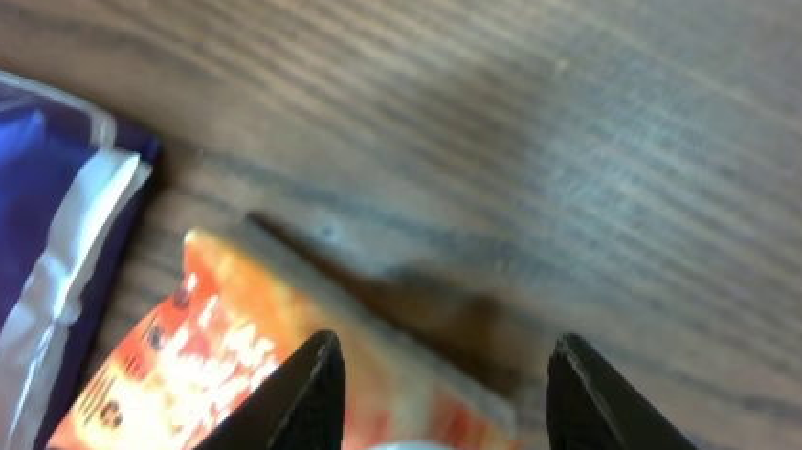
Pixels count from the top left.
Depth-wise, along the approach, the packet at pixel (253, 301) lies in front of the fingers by 0.019 metres.
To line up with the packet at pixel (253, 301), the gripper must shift left.
